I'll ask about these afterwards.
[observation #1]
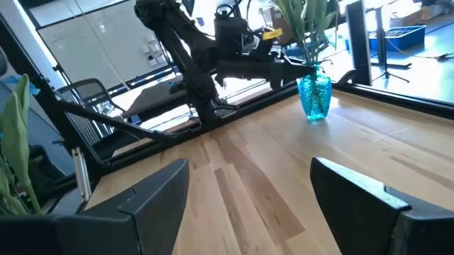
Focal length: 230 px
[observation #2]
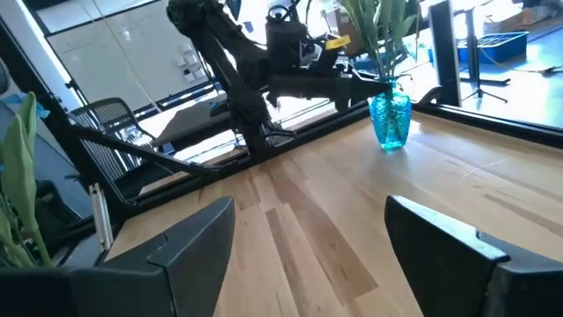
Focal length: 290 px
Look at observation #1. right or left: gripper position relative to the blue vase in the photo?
left
